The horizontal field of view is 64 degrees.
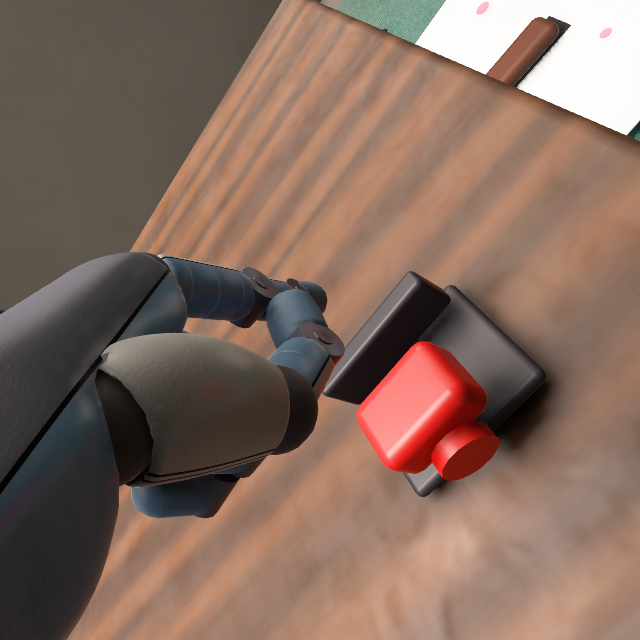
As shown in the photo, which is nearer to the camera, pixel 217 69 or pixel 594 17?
pixel 594 17

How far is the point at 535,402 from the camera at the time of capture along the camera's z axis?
0.235m

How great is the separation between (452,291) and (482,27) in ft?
4.267

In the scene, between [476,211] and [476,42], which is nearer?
[476,211]

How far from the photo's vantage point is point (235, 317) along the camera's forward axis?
14.5 cm

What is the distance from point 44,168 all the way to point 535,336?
6.990 ft

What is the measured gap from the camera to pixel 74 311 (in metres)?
0.084

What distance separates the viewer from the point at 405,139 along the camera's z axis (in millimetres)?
348

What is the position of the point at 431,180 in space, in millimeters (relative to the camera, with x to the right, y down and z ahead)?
(69, -87, 321)

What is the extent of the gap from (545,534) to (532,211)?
154 mm

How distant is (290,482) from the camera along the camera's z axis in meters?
0.331

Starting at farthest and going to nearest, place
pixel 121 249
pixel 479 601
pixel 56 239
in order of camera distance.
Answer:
pixel 121 249
pixel 56 239
pixel 479 601

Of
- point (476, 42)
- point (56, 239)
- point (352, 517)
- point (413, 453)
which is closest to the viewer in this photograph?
point (413, 453)

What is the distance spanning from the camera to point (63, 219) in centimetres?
209.0

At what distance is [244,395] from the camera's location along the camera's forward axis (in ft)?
0.294

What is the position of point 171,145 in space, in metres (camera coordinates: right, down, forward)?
(-0.601, -0.706, 2.086)

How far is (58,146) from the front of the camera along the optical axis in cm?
192.1

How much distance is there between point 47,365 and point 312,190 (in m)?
0.356

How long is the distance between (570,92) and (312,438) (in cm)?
105.6

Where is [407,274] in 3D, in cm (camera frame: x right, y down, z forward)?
(4.2, -2.2, 24.8)

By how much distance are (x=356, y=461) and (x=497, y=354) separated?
10.6cm

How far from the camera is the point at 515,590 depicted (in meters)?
0.218

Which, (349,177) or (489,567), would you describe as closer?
(489,567)
